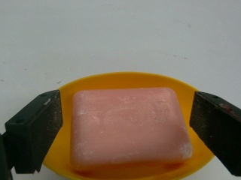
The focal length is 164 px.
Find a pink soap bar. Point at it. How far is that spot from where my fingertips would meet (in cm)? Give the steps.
Where the fingertips would meet: at (124, 100), depth: about 11.4 cm
Pink soap bar: at (127, 127), depth: about 10.5 cm
Forward = object depth - fingertip depth = 10.5 - 11.4 = -0.9 cm
Right of the fingertips: about 0.2 cm
Down from the fingertips: about 1.6 cm
Straight-line distance = sqrt(forward^2 + right^2 + down^2) = sqrt((-0.9)^2 + 0.2^2 + 1.6^2) = 1.8 cm
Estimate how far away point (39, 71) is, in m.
0.19
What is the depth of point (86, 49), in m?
0.21
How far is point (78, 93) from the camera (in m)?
0.12
